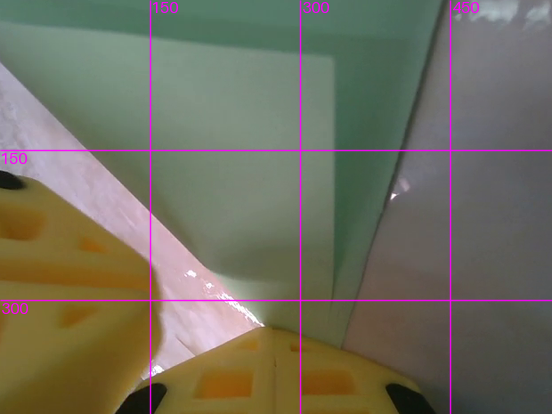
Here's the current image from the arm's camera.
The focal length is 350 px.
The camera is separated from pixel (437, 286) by 5.3 centimeters.
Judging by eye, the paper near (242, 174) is 7.3 centimeters from the camera.
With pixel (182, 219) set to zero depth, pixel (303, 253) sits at -2.6 centimeters.
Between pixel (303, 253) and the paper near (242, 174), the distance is 2.0 centimeters.
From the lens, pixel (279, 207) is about 7.0 centimeters away.
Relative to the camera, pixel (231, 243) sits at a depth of 8.6 centimeters.
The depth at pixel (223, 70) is 6.5 centimeters.
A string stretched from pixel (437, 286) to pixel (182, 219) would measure 6.8 centimeters.
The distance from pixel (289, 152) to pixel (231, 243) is 3.2 centimeters.
